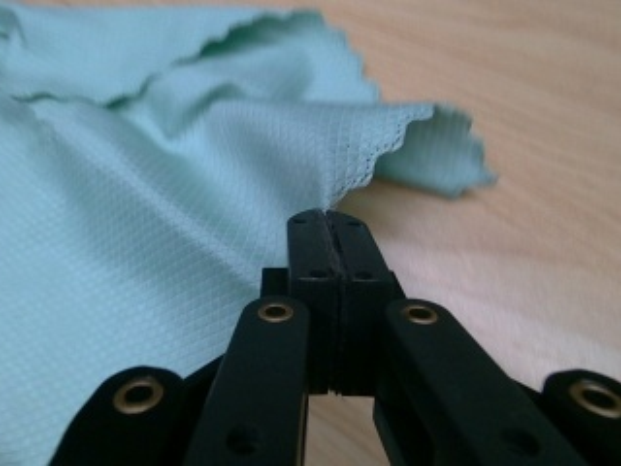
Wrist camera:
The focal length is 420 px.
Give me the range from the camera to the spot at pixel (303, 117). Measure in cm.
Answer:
~11.5 centimetres
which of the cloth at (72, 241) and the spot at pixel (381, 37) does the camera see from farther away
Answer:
The spot at pixel (381, 37)
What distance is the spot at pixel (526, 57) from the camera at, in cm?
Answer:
~17.9 centimetres
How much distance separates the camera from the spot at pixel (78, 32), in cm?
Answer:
~16.3 centimetres
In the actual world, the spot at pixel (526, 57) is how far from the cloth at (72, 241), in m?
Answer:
~0.187 metres
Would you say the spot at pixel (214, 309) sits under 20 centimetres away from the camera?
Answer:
Yes
